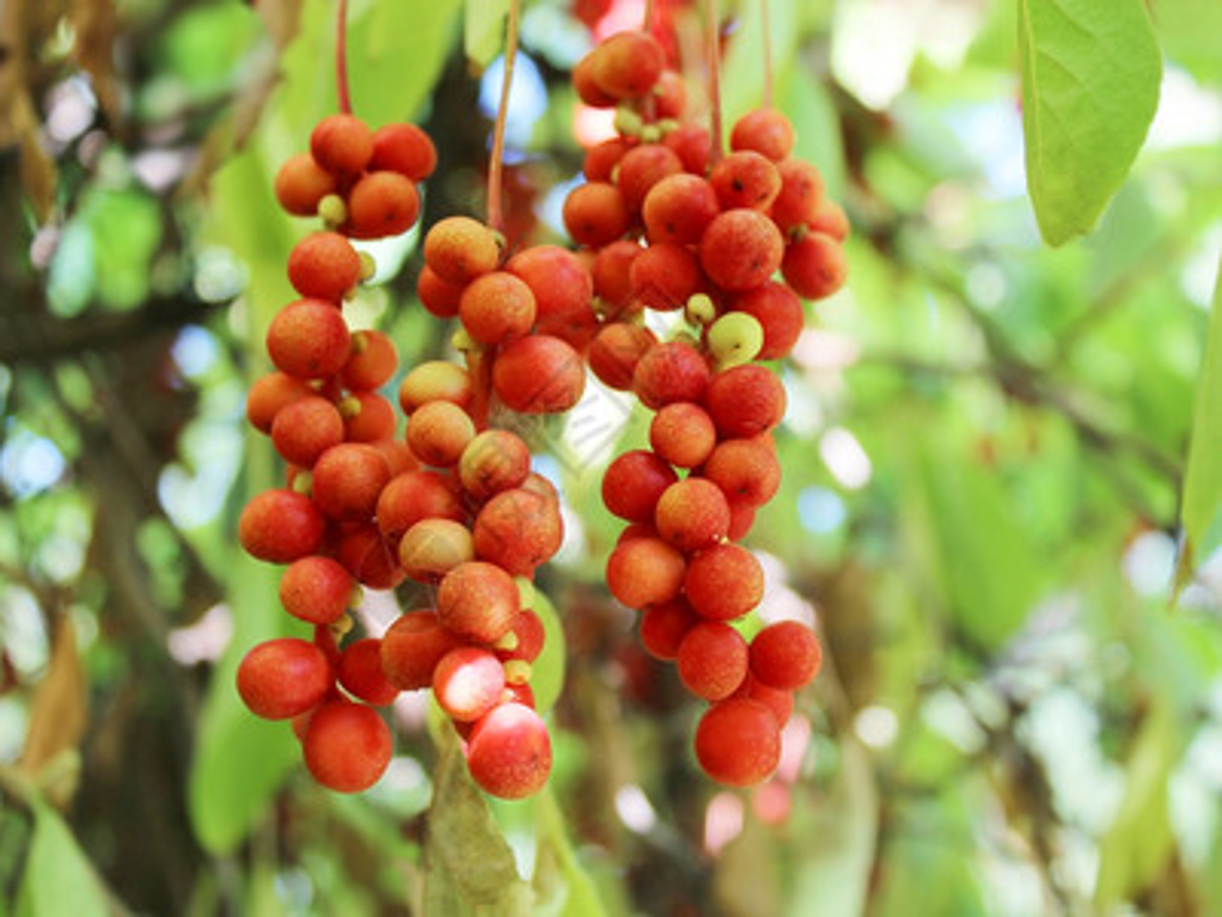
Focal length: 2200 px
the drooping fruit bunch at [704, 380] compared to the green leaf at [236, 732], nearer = drooping fruit bunch
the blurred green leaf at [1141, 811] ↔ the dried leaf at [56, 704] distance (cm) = 18.0
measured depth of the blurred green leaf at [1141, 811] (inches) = 14.4
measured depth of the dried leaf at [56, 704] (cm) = 30.8
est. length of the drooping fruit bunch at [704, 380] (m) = 0.074
